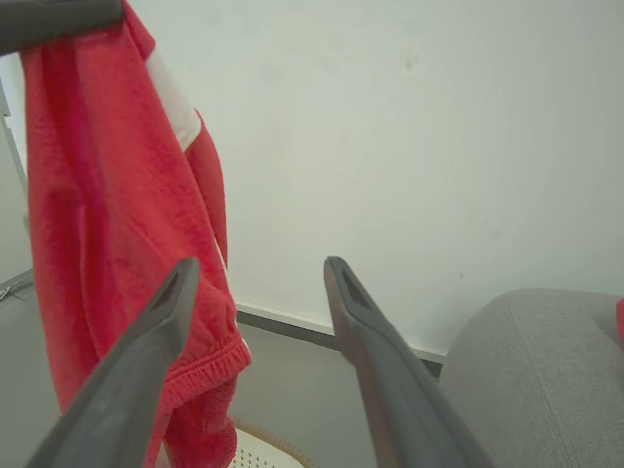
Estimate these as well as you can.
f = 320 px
i need the depth for the spot at pixel [148, 375]
[cm] 6.8 cm
I'd like the distance from the camera to the spot at pixel [504, 112]. [cm] 49.1 cm
Estimate the distance that separates the spot at pixel [249, 112] and the spot at pixel [403, 146]. [cm] 27.9 cm
Need depth of the spot at pixel [580, 130] from the camera. [cm] 47.3 cm
I need to know if the spot at pixel [116, 91] is closer than 20 cm to the camera. yes
What's the spatial distance between the spot at pixel [116, 91] and the spot at pixel [148, 375]? [cm] 11.2 cm
